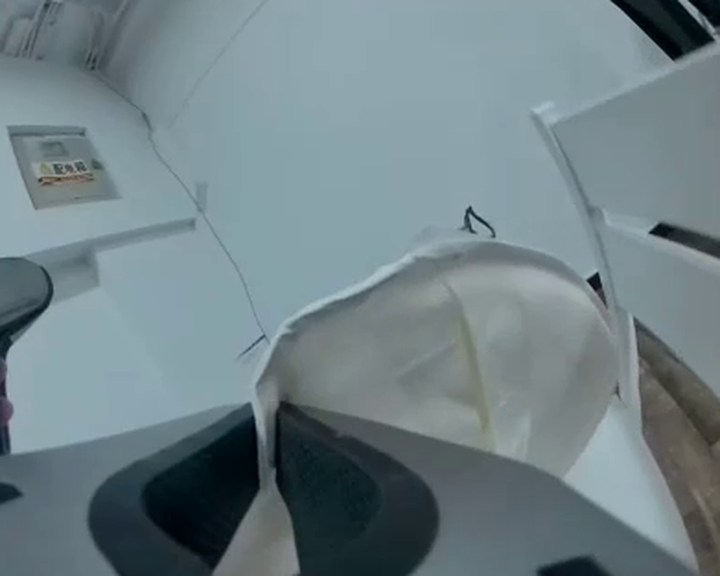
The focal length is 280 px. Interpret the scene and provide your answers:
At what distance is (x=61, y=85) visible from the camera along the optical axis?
2.375 ft

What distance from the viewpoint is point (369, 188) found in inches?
46.58

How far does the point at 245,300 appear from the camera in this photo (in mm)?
1379

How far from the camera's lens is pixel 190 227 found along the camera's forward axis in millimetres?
1268

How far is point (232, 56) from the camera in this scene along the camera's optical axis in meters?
1.032

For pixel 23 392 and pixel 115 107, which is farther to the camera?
pixel 115 107

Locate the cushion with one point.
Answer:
(474, 357)

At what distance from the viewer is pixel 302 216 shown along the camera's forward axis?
1.274 metres

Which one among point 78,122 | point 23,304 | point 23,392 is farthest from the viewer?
point 78,122

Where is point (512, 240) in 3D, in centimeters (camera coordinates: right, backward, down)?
(63.8, -115.2, -18.8)

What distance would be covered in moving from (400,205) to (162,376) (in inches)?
47.23

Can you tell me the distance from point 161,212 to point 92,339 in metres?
0.688

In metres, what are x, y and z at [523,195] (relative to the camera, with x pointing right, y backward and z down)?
(0.673, -1.088, -0.352)

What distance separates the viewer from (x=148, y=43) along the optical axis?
1.001 metres

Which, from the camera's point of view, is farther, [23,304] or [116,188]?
[116,188]

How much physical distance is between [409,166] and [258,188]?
28.21 inches

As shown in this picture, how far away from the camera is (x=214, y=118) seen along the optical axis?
1163 mm

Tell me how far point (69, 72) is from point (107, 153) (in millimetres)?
802
